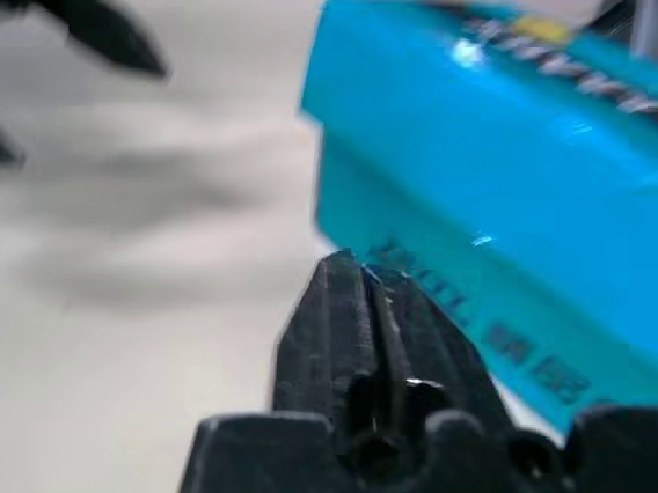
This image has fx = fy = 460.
Prompt: Looking from the camera, how much further away is the point at (111,29) than the point at (582,361) (millimeters)?
Response: Around 61mm.

Prompt: Check whether the distance from the camera to the point at (438,400) is below 100mm. (yes/no)
Response: Yes.

Prompt: Along the viewing direction, how far away is the point at (161,272) (millimeters)?
Response: Around 208mm.

Prompt: For this image, determine the depth of the point at (395,296). [millimeters]
Response: Around 83mm.

Prompt: In this picture, how far from the camera is the point at (656,384) (millimeters)?
Response: Around 127mm.

